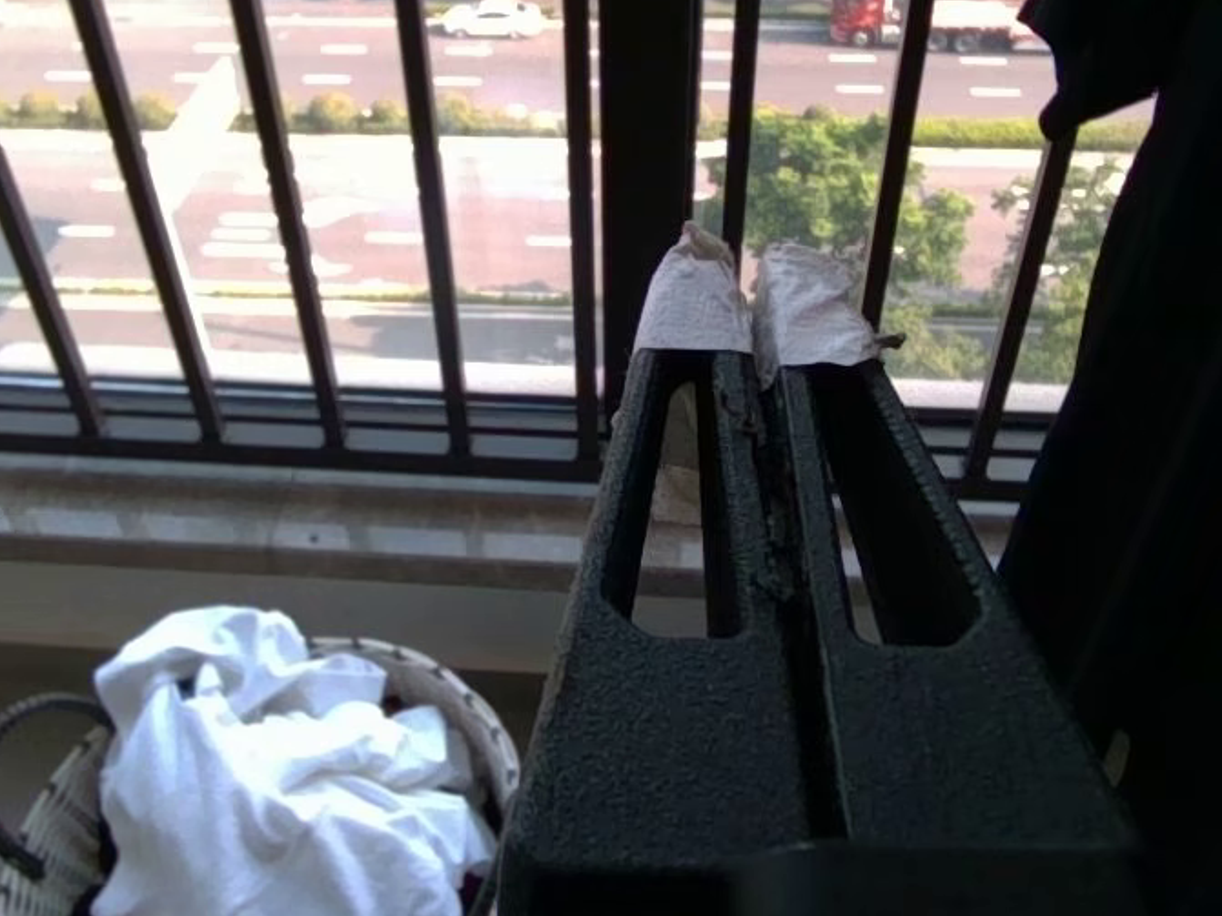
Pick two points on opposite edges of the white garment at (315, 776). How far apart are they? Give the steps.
Physical span ~ 27.9 cm
Opposite edges: (104, 775), (472, 778)
Span in the image = sqrt((472 - 104)**2 + (778 - 775)**2) = 368 px
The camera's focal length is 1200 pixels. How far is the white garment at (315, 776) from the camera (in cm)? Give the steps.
Depth = focal length * physical span / span in the image = 1200 * 27.9 / 368 = 91.0 cm
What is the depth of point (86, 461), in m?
1.27
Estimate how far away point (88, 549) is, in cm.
120.8
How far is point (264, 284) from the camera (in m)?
1.15
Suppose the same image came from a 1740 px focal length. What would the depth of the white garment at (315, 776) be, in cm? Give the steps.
Depth = focal length * physical span / span in the image = 1740 * 27.9 / 368 = 131.9 cm
